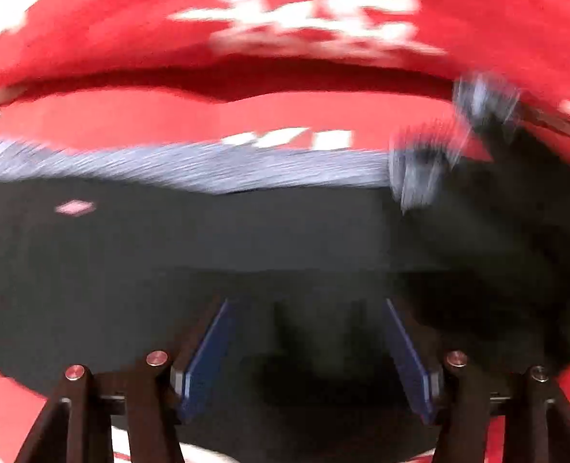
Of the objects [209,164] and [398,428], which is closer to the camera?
[398,428]

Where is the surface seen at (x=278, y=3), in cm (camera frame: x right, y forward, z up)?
(-0.8, 16.1, 15.6)

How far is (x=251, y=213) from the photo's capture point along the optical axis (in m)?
0.178

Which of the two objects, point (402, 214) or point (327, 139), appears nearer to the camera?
point (402, 214)

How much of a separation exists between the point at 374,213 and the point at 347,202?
17mm

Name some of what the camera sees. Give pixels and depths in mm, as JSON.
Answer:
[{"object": "grey speckled waistband", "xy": [190, 164], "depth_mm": 180}]

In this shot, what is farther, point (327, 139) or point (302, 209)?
point (327, 139)

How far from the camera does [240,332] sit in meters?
0.160

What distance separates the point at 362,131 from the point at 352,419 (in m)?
0.203

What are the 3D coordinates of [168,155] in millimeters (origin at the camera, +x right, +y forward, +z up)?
(-75, 176, 48)

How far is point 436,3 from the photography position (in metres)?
0.146

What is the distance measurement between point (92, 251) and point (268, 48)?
18.7 centimetres

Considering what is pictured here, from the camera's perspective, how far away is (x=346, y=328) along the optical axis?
156 mm

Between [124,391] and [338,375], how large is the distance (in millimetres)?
117

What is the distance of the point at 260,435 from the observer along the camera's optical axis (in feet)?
0.481

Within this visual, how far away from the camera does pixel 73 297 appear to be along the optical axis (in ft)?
0.488

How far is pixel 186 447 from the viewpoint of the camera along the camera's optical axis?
0.495 feet

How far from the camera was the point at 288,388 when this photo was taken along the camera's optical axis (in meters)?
0.151
